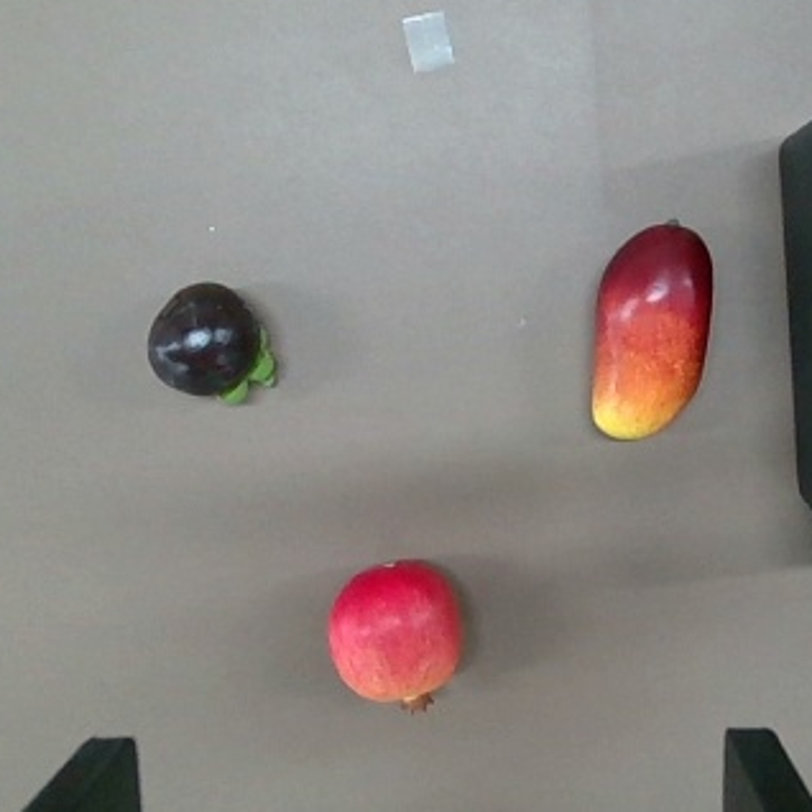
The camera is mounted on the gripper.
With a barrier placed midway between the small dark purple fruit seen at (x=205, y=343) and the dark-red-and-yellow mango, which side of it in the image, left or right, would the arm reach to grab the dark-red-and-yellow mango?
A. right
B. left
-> A
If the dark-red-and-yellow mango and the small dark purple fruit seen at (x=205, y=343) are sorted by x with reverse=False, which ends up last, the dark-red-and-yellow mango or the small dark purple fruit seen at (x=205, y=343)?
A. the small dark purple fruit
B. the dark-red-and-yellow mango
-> B
